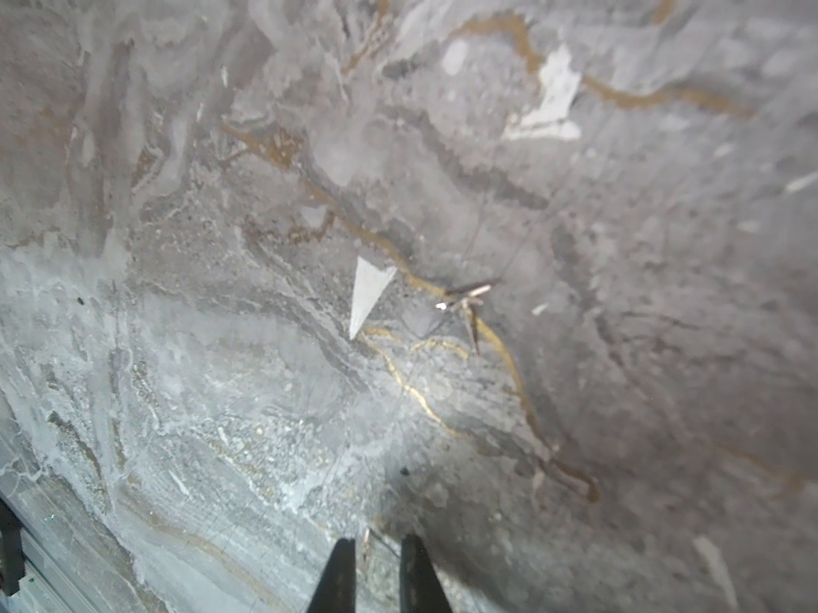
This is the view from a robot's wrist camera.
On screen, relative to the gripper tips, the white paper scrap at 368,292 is higher.
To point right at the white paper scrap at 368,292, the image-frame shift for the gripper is up.
